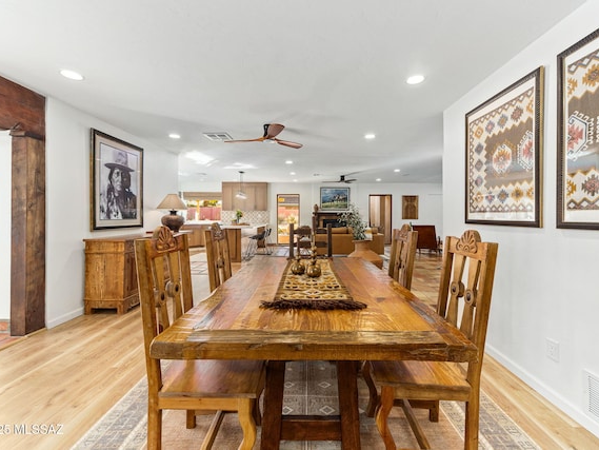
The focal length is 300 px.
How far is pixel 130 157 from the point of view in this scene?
438 centimetres

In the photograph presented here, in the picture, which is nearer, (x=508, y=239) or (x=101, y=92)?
(x=508, y=239)

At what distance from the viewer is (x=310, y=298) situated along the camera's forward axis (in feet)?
4.67

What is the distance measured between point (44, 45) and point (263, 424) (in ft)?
9.17

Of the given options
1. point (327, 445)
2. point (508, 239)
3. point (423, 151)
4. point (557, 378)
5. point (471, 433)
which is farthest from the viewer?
point (423, 151)

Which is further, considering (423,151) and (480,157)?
(423,151)

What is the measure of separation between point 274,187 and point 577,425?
9.94 meters

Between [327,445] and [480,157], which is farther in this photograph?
[480,157]

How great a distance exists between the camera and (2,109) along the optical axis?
266 cm

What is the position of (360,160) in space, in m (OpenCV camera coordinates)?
(1.35, -1.41, 6.48)

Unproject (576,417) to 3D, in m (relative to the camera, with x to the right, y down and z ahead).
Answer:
(1.57, 1.09, 1.63)

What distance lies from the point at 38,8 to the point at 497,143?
3222 mm

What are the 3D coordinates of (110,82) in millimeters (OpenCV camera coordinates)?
(-1688, -1270, 2703)

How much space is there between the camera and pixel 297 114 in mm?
3514

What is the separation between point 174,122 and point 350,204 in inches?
304

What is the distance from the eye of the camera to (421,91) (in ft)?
9.23

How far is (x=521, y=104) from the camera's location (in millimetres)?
2091

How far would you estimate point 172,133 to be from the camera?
432cm

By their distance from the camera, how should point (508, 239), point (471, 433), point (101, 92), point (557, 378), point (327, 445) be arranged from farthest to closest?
point (101, 92), point (508, 239), point (557, 378), point (327, 445), point (471, 433)

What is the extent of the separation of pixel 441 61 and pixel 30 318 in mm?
4314

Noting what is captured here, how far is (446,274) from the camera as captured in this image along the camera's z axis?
1523mm

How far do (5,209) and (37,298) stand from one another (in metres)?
0.93

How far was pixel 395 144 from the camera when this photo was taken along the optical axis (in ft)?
16.5
